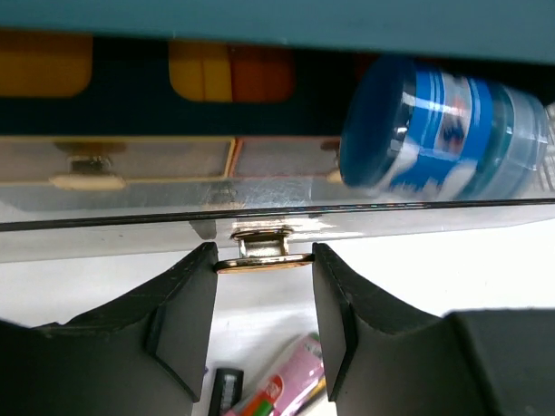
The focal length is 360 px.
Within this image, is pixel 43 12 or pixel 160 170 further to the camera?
pixel 160 170

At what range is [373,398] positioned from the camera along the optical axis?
64mm

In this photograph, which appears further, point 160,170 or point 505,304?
point 505,304

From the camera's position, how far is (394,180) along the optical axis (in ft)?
0.489

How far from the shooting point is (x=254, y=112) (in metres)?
0.195

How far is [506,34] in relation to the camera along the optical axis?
0.476 feet

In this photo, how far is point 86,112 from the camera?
175 millimetres

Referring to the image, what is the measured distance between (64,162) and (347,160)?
0.160m

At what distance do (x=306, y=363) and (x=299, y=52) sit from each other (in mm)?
229

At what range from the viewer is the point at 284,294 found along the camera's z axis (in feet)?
1.092

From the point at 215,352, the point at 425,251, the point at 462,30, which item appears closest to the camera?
the point at 462,30

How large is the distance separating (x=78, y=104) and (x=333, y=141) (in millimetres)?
137

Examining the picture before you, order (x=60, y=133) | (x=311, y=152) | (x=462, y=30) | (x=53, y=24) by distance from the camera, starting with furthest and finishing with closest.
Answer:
(x=311, y=152) > (x=60, y=133) > (x=462, y=30) > (x=53, y=24)

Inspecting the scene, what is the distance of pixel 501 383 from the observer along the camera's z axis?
0.097 feet

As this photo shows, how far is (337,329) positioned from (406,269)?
307mm

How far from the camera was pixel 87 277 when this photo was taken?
299 millimetres

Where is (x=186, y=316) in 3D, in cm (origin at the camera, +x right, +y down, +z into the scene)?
(-2.5, 3.0, 9.7)

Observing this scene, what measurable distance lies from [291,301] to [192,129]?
8.04 inches

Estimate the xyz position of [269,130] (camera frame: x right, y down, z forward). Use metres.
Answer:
(-0.004, -0.043, 0.195)

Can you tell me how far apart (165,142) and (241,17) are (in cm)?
8.9

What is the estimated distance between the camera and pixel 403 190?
152 mm

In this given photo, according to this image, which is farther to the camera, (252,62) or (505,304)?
(505,304)

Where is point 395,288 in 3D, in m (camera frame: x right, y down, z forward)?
(0.120, 0.082, 0.358)
